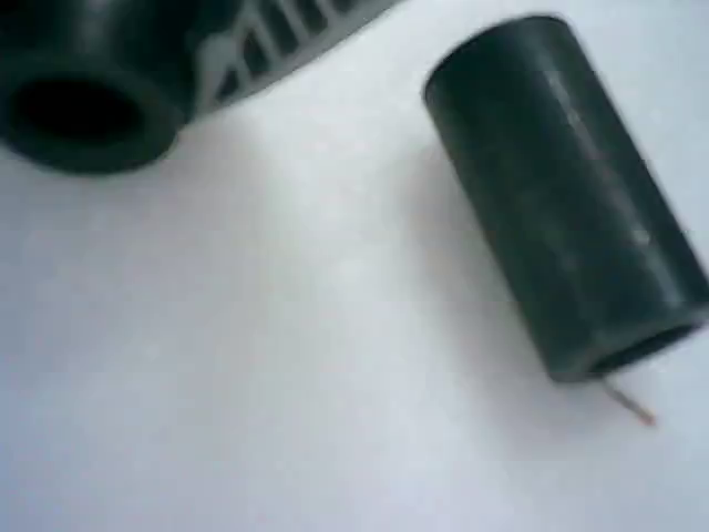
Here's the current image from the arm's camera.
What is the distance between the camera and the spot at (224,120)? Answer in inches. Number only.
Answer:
4.6
